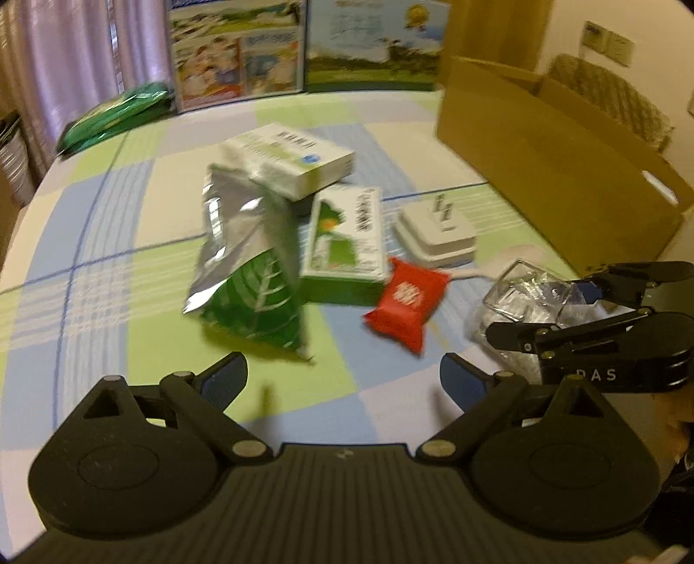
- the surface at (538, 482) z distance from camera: 4.4 cm
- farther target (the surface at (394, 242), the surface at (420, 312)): the surface at (394, 242)
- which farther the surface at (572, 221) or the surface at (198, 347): the surface at (572, 221)
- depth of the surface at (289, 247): 23.1 cm
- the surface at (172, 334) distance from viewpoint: 20.4 cm
